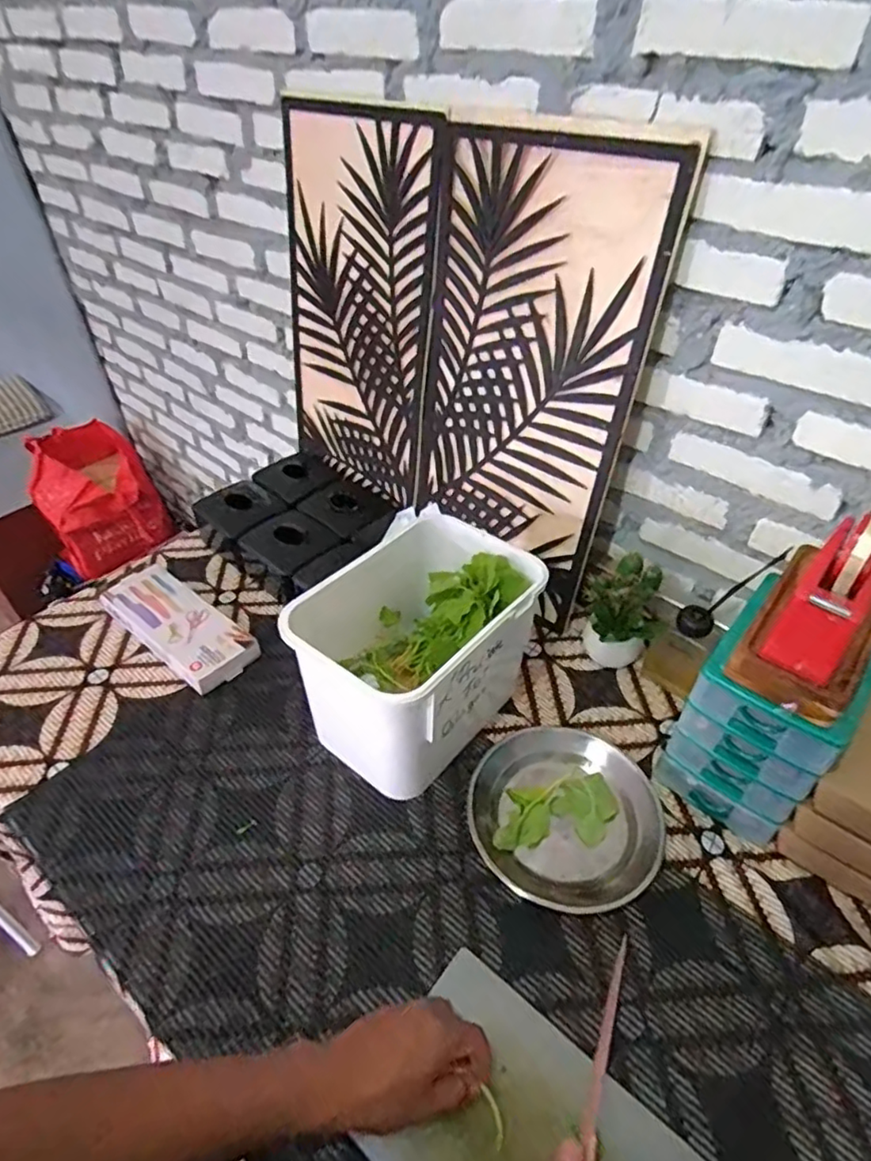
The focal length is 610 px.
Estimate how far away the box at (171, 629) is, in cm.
88.5
